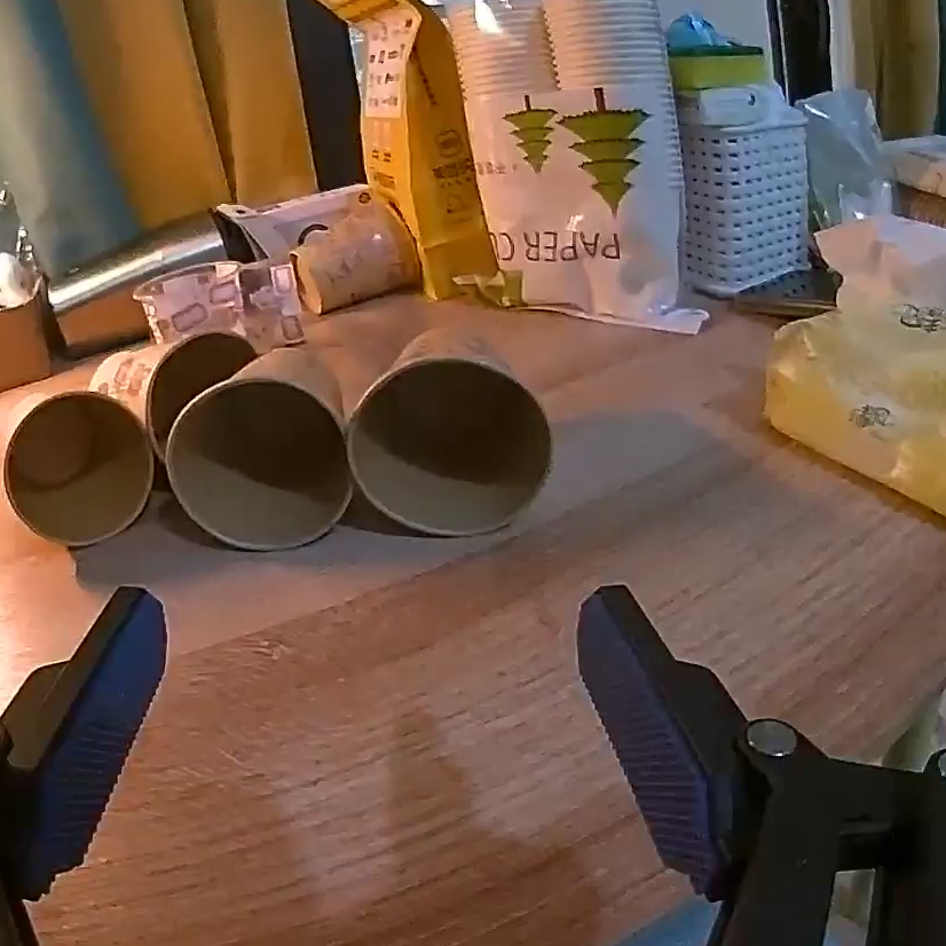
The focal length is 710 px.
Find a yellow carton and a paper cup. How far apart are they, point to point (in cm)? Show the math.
Yellow carton: at (416, 144), depth: about 47.0 cm
Paper cup: at (448, 439), depth: about 30.0 cm
Difference in the image plane: about 19.8 cm
Depth difference = 47.0 - 30.0 = 17.0 cm
Distance = sqrt(difference in the image plane^2 + depth difference^2) = sqrt(19.8^2 + 17.0^2) = 26.1 cm
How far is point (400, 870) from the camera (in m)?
0.145
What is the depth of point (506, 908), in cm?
13.1
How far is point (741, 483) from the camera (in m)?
0.256
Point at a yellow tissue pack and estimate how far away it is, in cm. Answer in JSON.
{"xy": [912, 387], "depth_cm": 21.4}
